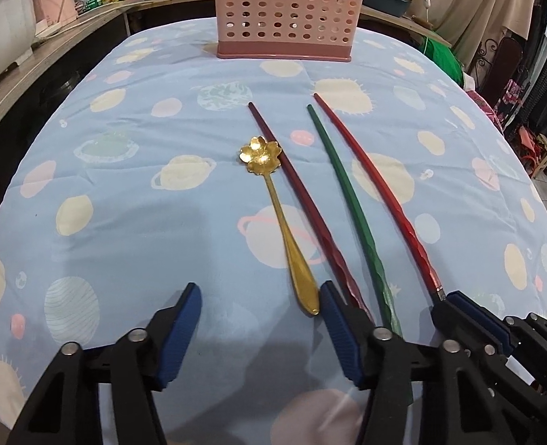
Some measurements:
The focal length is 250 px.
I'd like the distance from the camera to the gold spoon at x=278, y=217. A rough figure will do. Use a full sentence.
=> From the lens, the gold spoon at x=278, y=217 is about 0.15 metres away.
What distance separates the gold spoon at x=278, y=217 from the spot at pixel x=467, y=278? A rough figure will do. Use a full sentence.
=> The spot at pixel x=467, y=278 lies at a distance from the gold spoon at x=278, y=217 of about 0.15 metres.
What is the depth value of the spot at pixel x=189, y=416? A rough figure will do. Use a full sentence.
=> The image puts the spot at pixel x=189, y=416 at a depth of 0.09 metres.
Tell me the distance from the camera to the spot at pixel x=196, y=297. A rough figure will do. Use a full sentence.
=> Relative to the camera, the spot at pixel x=196, y=297 sits at a depth of 0.11 metres.
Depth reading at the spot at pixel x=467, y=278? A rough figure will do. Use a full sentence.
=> Looking through the camera, the spot at pixel x=467, y=278 is about 0.14 metres away.
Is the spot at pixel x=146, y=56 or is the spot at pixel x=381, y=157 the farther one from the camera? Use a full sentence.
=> Between the spot at pixel x=146, y=56 and the spot at pixel x=381, y=157, the more distant from the lens is the spot at pixel x=146, y=56.
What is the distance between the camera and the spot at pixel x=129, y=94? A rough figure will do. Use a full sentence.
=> The spot at pixel x=129, y=94 has a depth from the camera of 0.21 metres.
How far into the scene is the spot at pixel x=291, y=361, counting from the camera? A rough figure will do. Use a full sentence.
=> The spot at pixel x=291, y=361 has a depth from the camera of 0.11 metres.
